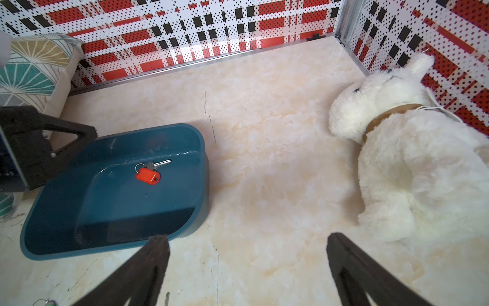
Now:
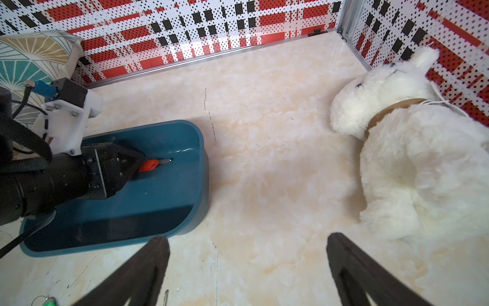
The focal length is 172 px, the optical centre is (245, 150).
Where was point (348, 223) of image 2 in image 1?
[346, 226]
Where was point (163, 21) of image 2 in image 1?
[163, 25]
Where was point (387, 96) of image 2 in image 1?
[384, 101]
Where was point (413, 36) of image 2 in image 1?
[409, 42]
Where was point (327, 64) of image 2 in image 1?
[326, 68]
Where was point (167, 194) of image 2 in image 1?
[167, 196]
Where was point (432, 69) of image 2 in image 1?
[427, 74]
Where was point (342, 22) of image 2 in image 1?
[340, 26]
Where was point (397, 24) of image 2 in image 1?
[394, 30]
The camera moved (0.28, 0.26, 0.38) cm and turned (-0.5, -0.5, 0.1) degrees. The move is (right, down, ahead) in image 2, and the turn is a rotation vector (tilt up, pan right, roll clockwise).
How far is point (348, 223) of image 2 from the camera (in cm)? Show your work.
Match in image 1: (346, 226)
Lens distortion: small, but non-square pixels can throw off triangulation
Depth ~ 24.0 cm
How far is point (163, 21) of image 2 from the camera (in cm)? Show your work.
Match in image 1: (163, 25)
Lens distortion: small, but non-square pixels can throw off triangulation
Depth ~ 44.3 cm
